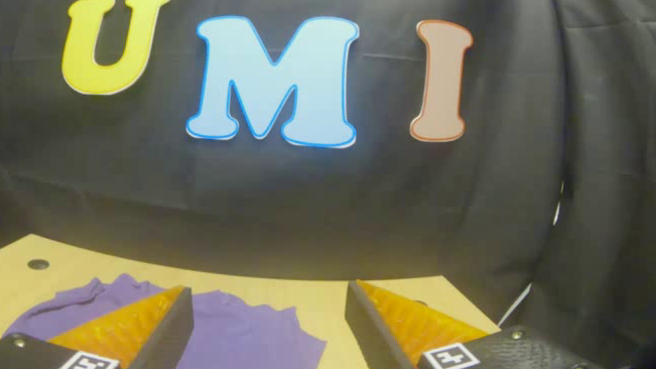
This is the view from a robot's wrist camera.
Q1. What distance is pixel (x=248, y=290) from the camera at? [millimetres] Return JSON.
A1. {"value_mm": 625}

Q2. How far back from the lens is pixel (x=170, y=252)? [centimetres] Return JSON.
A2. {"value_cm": 65.3}

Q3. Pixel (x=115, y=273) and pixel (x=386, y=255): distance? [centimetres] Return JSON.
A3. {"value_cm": 60.6}

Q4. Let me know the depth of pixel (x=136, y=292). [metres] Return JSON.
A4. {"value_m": 0.498}

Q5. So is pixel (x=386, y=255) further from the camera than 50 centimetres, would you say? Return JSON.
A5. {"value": true}

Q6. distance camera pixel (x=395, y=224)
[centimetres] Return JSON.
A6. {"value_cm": 71.7}

